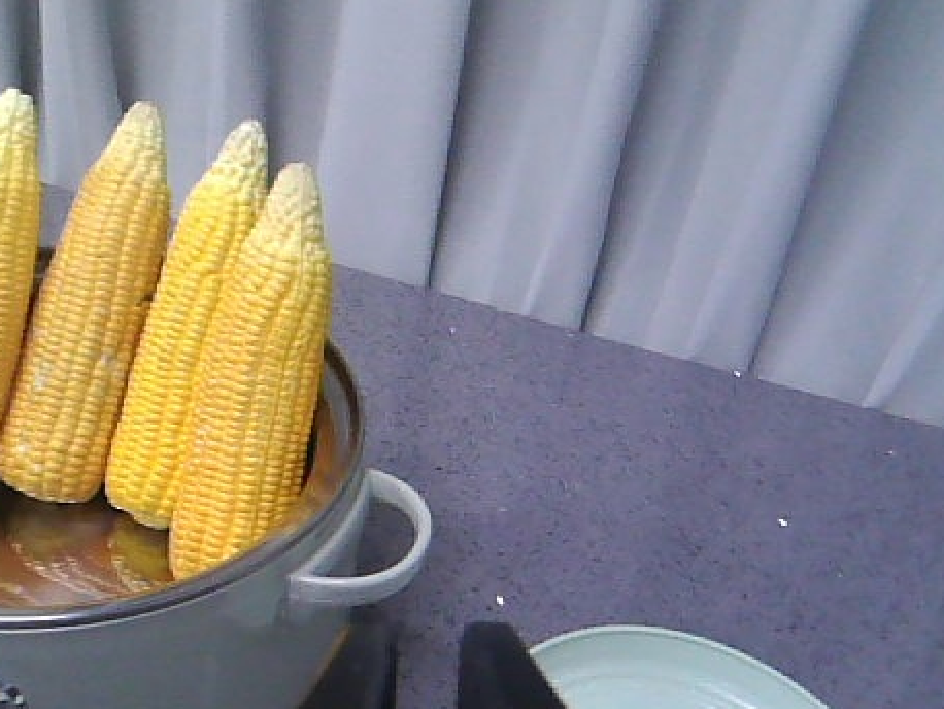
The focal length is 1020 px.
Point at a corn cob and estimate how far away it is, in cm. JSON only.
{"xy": [97, 283], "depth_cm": 43.8}
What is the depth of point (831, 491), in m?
0.667
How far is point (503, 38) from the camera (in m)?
0.688
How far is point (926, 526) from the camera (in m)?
0.653
